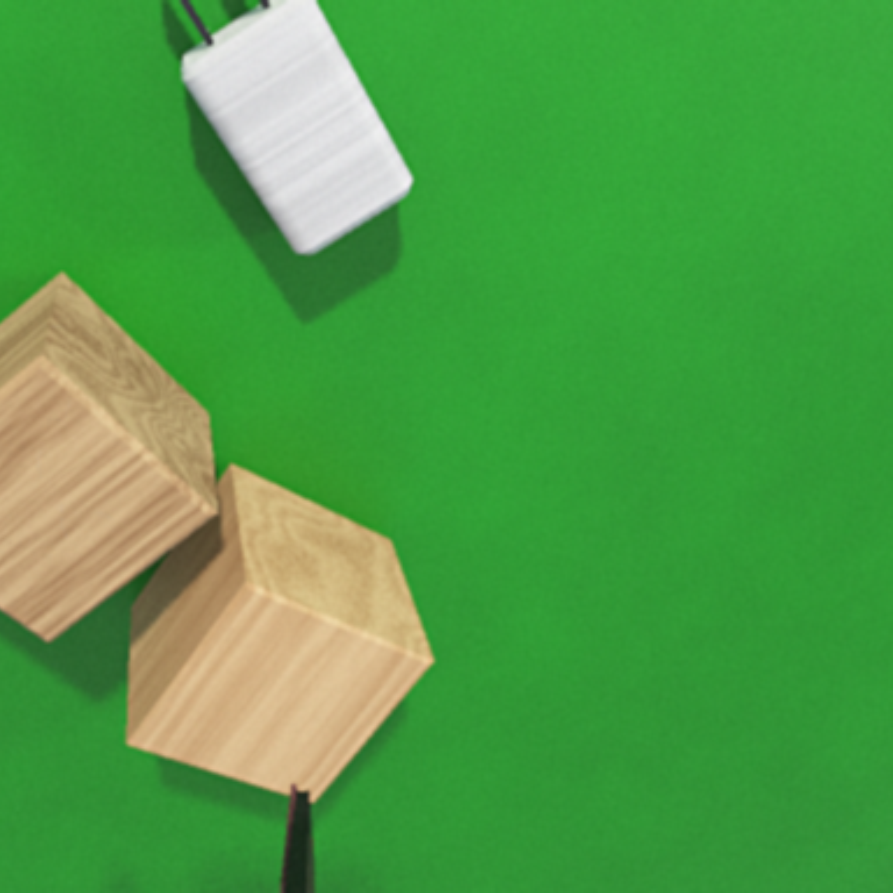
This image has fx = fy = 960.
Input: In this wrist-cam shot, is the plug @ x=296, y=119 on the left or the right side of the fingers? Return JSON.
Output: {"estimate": "right"}
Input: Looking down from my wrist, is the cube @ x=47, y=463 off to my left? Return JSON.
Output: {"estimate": true}
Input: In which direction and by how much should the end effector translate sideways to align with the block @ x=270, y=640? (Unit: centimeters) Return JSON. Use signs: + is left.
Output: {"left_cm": -1.1}
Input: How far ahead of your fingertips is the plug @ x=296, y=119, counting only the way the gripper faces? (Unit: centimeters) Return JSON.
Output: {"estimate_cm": 9.2}
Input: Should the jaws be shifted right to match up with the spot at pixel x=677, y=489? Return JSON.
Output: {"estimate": true}
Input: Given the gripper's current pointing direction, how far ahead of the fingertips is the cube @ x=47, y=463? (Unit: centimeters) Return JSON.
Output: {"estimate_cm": 6.1}
